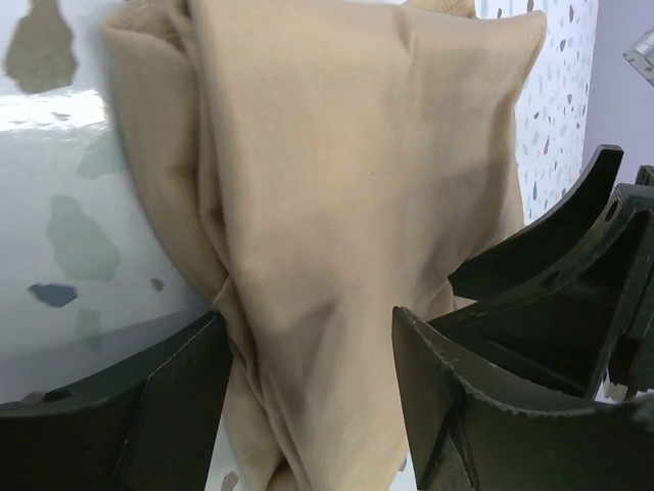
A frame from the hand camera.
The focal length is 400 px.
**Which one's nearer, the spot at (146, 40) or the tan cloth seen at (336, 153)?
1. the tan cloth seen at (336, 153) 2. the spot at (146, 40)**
2

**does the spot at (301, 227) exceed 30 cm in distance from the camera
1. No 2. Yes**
1

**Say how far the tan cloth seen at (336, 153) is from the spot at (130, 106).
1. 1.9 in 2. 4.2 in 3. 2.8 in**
3

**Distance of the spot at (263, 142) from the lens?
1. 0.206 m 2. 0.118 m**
2

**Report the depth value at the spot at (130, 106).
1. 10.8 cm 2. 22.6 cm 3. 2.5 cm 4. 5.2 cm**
1

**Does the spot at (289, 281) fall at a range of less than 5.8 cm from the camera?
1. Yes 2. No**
2

